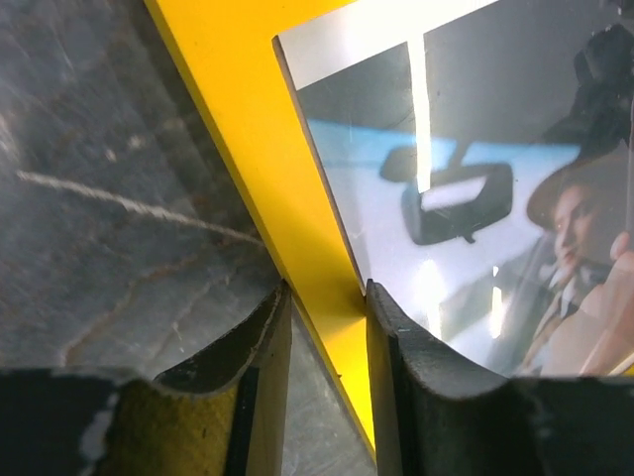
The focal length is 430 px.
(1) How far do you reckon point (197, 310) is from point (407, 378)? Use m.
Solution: Measured point to point, point (197, 310) and point (407, 378) are 0.089 m apart.
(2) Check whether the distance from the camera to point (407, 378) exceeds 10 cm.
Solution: No.
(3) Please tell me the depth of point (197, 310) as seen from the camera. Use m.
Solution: From where the picture was taken, point (197, 310) is about 0.144 m away.
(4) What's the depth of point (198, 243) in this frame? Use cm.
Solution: Point (198, 243) sits 13.5 cm from the camera.
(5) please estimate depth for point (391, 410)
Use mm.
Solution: Point (391, 410) is at a depth of 78 mm.
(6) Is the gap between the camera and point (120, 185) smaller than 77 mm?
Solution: No.
